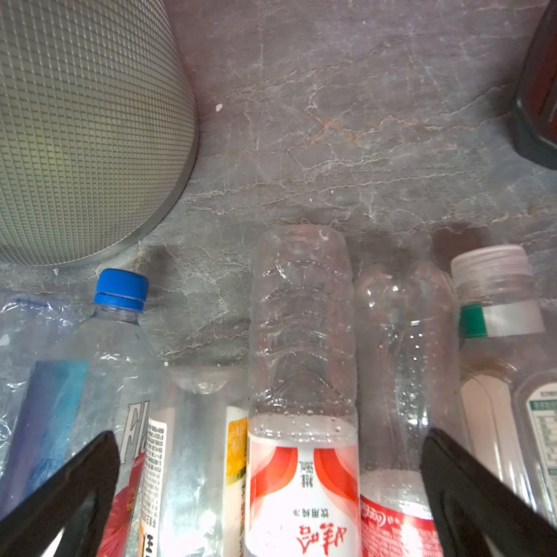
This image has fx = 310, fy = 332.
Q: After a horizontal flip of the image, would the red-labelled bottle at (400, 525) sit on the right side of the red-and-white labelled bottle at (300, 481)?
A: no
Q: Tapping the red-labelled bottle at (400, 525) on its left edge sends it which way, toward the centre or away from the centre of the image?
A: away from the centre
